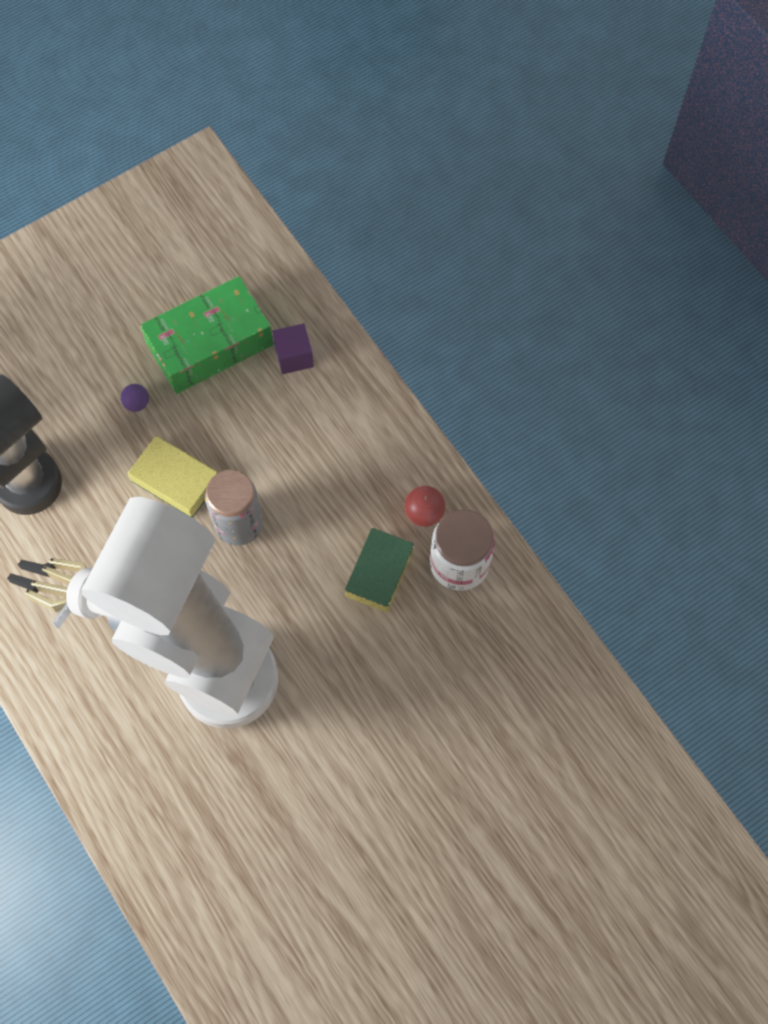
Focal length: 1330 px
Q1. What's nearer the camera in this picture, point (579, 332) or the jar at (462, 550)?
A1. The jar at (462, 550)

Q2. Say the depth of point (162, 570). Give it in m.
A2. 1.42 meters

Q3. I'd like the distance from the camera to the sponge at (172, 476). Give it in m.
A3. 1.96 meters

